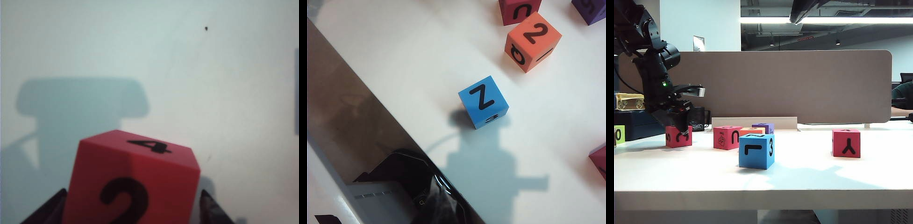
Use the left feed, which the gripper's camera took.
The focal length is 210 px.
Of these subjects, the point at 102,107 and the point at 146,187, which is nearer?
the point at 146,187

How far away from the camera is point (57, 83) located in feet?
0.464

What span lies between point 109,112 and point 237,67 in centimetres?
8.4

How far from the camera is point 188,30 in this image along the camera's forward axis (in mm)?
133

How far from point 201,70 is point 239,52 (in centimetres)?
2.5

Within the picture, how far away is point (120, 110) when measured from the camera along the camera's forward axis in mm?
137

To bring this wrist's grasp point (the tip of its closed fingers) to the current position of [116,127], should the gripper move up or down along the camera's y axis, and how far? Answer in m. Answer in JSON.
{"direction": "up", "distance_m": 0.028}

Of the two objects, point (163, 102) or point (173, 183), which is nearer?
point (173, 183)

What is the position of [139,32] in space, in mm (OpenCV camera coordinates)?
(-9, -51, 136)

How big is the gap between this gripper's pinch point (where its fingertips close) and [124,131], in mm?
48

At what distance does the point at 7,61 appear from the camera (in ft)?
0.476

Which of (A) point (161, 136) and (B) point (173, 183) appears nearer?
(B) point (173, 183)

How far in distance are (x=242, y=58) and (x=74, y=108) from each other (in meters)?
0.111

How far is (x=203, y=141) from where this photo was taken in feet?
0.432

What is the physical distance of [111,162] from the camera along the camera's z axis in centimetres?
8.5

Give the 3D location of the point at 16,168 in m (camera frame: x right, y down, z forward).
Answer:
(-0.093, 0.038, 0.144)

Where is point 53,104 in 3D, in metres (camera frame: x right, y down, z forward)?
(-0.066, -0.005, 0.142)

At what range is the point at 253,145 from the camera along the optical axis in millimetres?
129

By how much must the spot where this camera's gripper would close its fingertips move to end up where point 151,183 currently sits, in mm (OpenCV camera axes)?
(8, -10, -12)

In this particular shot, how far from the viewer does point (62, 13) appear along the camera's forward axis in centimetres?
14.1

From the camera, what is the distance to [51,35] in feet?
0.465

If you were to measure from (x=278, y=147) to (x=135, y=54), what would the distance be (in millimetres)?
104

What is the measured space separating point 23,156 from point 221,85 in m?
0.138

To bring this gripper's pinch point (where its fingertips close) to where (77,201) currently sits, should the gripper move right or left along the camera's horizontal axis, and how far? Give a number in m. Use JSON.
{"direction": "left", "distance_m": 0.021}

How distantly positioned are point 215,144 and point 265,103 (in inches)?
1.52
